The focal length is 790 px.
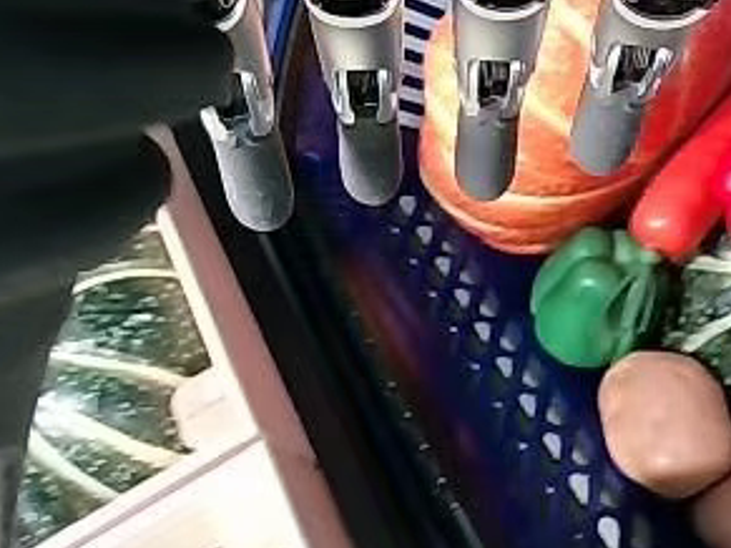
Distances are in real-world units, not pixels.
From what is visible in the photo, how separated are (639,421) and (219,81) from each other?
1.355ft

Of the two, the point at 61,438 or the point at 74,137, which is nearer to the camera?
the point at 74,137

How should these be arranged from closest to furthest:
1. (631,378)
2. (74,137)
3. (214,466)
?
(74,137)
(214,466)
(631,378)

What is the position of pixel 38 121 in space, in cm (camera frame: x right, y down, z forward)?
(-2.0, -0.9, 5.3)

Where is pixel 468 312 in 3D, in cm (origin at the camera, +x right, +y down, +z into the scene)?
(6.3, 2.4, 47.9)

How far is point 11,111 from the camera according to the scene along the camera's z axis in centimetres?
5.1

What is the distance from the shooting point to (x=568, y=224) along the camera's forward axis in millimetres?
456

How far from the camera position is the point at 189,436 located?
360mm

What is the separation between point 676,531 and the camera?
0.418m

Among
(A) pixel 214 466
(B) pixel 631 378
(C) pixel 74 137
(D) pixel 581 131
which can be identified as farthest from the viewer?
(B) pixel 631 378

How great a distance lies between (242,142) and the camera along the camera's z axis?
0.495ft

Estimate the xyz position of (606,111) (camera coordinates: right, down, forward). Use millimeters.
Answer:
(49, -32, 163)

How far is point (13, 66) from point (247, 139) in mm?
100

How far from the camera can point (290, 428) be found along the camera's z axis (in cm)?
34.0

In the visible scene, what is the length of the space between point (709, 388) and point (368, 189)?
329mm

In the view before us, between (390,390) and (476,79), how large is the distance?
0.246m

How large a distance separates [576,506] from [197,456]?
0.670 feet

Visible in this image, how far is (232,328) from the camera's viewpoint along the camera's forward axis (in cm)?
36.3

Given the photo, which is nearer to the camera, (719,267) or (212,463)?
(212,463)

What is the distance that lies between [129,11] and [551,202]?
40.1cm

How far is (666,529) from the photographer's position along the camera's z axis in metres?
0.417

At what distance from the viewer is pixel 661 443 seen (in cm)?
42.5

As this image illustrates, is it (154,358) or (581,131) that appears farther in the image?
(154,358)
